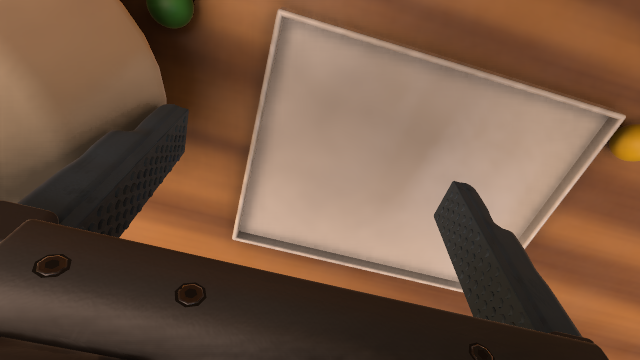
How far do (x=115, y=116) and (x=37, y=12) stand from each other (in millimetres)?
33

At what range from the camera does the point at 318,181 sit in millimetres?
215

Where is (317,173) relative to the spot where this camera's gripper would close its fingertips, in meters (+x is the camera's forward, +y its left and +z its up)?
(0.060, 0.002, -0.002)

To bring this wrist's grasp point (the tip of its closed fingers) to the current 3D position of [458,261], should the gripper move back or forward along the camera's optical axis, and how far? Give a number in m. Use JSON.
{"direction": "back", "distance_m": 0.020}

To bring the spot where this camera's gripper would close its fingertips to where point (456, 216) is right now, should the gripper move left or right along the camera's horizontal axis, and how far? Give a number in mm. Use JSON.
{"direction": "right", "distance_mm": 53}

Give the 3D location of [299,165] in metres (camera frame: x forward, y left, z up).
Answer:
(0.210, 0.012, 0.008)

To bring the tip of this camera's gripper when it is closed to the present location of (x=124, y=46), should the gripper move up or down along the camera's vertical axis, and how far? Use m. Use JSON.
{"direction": "up", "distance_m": 0.039}

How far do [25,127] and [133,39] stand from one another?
0.051 meters

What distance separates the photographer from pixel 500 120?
0.192 m

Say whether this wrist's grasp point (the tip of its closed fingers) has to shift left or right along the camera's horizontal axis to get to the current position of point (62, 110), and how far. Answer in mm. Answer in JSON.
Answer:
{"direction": "left", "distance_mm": 70}

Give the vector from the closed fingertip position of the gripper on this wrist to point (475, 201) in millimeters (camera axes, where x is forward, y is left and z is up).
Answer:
(-11, -60, -14)

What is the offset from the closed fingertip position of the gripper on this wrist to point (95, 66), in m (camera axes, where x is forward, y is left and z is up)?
(-0.042, 0.068, 0.029)

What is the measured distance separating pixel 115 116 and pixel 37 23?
3.1cm

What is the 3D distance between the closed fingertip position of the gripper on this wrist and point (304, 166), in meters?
0.058

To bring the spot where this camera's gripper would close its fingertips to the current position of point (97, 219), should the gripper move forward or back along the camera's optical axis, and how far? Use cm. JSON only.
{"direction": "back", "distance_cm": 6.5}

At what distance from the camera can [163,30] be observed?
0.178m

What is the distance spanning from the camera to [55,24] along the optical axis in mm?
102

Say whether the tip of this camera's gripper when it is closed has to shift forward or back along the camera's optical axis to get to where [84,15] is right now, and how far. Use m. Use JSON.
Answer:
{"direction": "back", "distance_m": 0.041}

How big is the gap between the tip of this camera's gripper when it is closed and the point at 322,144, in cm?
5.2

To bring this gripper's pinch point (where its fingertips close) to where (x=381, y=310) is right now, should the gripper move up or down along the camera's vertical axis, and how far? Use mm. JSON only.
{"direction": "down", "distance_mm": 29}
